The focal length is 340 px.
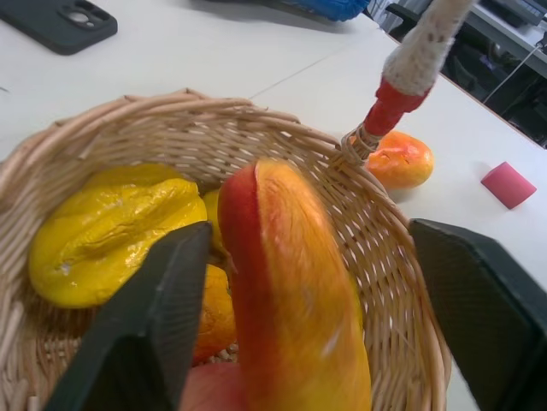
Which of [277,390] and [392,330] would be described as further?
[392,330]

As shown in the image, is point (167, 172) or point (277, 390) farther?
point (167, 172)

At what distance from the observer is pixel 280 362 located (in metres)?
0.103

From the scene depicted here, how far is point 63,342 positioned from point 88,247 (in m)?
0.051

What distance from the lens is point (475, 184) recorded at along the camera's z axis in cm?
40.7

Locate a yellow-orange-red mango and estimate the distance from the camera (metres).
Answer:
(291, 308), 0.104 metres

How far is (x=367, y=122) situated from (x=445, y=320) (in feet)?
0.423

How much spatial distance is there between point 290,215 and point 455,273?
5.1cm

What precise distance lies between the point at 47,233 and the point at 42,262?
0.013 m

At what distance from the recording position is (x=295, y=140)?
21.1 cm

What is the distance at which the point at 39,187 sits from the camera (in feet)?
0.488

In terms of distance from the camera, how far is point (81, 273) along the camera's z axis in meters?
0.153

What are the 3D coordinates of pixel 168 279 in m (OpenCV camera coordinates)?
(-0.021, 0.014, 0.067)

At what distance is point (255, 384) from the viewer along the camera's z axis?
10.7 cm

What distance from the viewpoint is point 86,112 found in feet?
0.488

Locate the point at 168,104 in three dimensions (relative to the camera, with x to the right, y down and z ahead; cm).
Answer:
(-5.3, -5.3, 17.3)

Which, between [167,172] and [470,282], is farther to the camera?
[167,172]

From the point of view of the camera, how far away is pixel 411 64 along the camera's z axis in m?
0.149

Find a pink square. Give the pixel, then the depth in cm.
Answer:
[508,184], 40.0 cm
